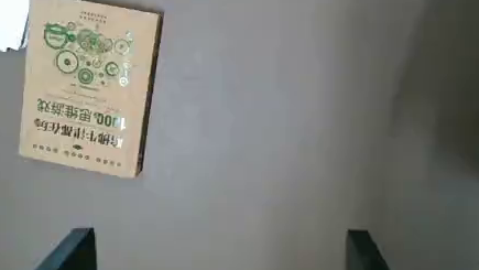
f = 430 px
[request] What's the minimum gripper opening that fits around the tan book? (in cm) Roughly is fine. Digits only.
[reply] 17
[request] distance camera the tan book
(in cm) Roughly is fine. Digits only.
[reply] 56
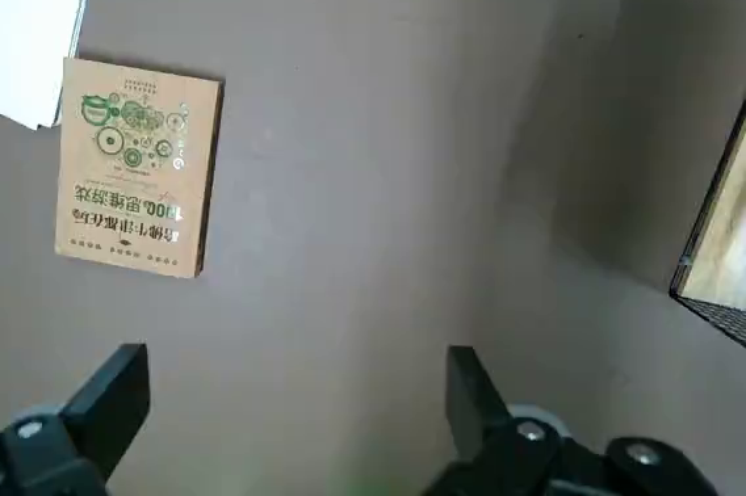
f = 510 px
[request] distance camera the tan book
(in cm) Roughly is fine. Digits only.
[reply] 56
